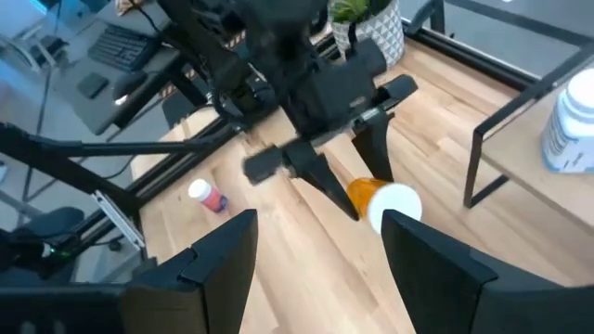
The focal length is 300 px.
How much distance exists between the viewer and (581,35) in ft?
4.739

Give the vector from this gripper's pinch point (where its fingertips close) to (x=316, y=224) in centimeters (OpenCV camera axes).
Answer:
(2.6, 7.4, 40.1)

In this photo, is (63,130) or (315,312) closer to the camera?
(315,312)

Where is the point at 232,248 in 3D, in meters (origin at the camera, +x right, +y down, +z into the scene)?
(-0.015, 0.020, 0.074)

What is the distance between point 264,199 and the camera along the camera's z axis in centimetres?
58.1

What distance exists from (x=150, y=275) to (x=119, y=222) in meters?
0.674

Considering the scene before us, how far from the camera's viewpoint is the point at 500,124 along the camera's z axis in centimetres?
30.6

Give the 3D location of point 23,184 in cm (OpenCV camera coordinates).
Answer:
(-266.2, 14.5, 292.4)

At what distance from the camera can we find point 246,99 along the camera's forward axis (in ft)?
2.190

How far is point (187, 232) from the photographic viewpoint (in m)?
0.614

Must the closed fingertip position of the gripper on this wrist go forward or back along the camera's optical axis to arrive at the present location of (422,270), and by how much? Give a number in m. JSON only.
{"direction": "back", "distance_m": 0.031}

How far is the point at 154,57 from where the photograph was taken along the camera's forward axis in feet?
3.192

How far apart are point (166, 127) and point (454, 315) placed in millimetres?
2565

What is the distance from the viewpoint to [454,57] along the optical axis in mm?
573

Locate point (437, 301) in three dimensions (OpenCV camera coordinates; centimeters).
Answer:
(3.5, 3.2, 7.3)

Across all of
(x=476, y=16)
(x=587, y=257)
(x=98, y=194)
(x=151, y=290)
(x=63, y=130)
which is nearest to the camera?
(x=151, y=290)

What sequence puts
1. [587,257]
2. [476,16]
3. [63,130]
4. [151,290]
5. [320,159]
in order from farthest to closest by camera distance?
[63,130] → [476,16] → [587,257] → [320,159] → [151,290]

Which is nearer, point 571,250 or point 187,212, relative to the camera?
point 571,250

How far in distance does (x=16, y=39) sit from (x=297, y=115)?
4892mm

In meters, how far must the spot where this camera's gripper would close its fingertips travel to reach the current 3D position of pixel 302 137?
0.167

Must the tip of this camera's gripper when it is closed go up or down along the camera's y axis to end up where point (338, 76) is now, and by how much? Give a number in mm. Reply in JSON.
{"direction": "up", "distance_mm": 91}

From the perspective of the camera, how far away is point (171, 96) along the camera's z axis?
8.578 ft

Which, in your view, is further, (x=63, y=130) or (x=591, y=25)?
(x=63, y=130)

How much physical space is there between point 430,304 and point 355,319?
38.0 cm

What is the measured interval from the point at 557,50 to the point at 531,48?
0.343 ft

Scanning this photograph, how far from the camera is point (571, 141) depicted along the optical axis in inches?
9.40

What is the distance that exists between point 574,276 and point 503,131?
0.199m
